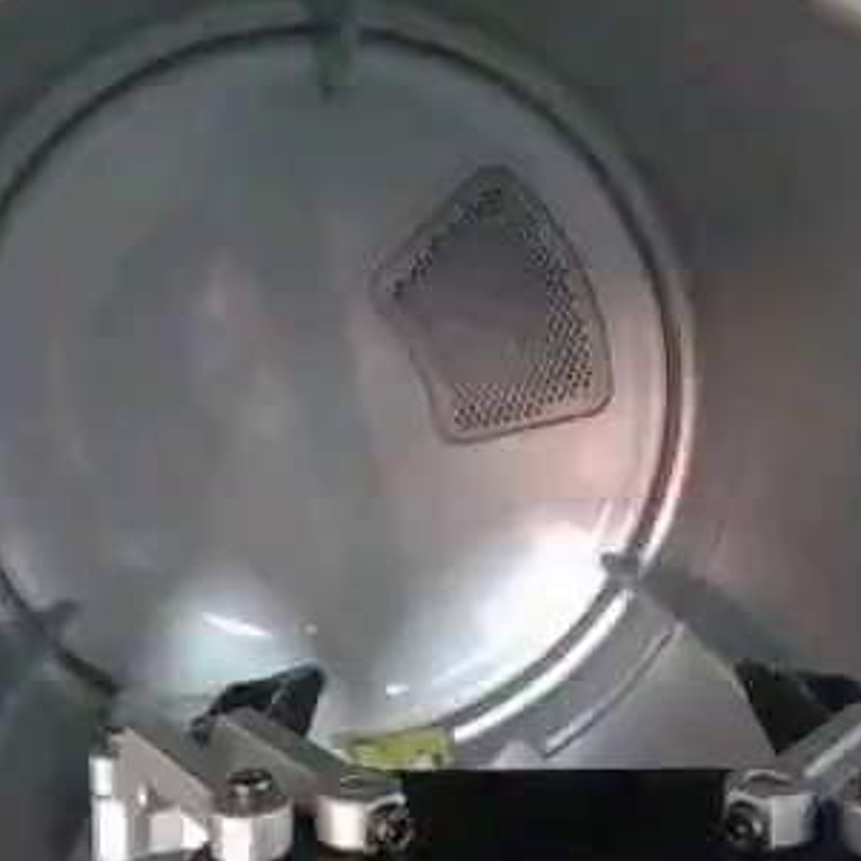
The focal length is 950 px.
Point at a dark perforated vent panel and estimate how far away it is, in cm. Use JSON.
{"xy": [499, 307], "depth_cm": 74.4}
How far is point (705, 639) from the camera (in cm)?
68.0
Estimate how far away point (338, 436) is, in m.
0.756
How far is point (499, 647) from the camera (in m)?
0.771
